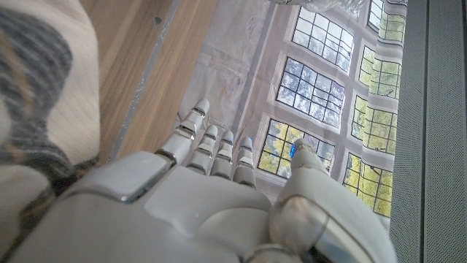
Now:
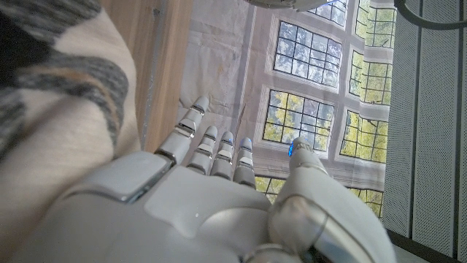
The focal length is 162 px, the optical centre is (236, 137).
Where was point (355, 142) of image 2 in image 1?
[356, 188]
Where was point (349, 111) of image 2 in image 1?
[350, 154]
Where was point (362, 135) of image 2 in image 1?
[364, 182]
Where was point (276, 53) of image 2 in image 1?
[280, 85]
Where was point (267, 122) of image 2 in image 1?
[264, 150]
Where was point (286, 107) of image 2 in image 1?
[285, 139]
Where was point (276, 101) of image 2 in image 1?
[275, 131]
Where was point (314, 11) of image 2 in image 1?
[321, 54]
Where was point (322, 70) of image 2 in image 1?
[324, 109]
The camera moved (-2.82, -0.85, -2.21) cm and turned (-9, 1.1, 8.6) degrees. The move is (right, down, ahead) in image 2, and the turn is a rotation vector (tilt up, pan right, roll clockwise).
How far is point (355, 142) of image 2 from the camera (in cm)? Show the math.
Match in image 1: (356, 188)
Lens distortion: small
Without the rotation = (356, 188) rotated by (9, -1.1, -8.6) degrees = (352, 143)
Disparity in x = 352 - 355 = -3 px, too small to triangulate
Estimated depth ~ 65.7 cm
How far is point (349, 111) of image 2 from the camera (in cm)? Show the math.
Match in image 1: (350, 154)
Lens distortion: small
Without the rotation = (350, 154) rotated by (9, -1.1, -8.6) degrees = (345, 112)
Disparity in x = 345 - 349 = -4 px, too small to triangulate
Estimated depth ~ 64.3 cm
